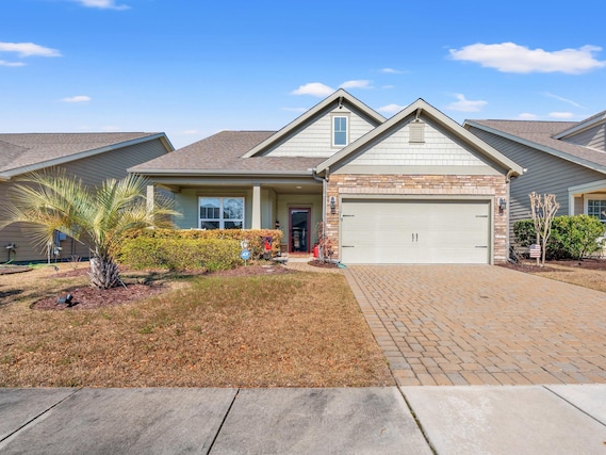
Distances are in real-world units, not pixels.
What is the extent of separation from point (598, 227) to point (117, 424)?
54.4 ft

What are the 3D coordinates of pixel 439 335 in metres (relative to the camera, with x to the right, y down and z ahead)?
(1.87, 1.47, 4.76)

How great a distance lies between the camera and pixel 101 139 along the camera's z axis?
19.4 metres

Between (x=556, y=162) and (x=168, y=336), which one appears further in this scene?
(x=556, y=162)

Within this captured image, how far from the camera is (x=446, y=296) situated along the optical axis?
723 centimetres

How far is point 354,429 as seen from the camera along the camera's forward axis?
8.34 feet

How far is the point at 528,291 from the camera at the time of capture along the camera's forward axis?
778 centimetres

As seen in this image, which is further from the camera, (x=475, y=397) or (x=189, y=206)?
(x=189, y=206)

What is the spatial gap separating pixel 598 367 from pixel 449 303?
3.05 metres

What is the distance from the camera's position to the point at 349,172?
12.7 metres

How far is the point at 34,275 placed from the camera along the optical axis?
9879 mm

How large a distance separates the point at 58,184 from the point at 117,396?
197 inches

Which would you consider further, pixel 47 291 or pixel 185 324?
pixel 47 291

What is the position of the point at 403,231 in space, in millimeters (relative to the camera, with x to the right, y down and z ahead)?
(3687, 154, 12849)

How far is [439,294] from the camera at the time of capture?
7.45m

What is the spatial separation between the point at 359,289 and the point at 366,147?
6.39 metres

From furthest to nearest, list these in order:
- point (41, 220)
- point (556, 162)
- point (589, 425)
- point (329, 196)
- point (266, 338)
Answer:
point (556, 162) → point (329, 196) → point (41, 220) → point (266, 338) → point (589, 425)

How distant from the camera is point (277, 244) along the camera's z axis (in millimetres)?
13054

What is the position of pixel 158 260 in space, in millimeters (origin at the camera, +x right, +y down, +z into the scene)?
(-4355, 994, 10877)

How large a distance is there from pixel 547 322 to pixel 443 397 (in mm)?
3489

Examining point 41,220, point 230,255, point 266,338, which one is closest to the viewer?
point 266,338

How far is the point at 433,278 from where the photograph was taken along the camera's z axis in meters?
9.53

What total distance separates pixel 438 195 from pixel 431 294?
617cm
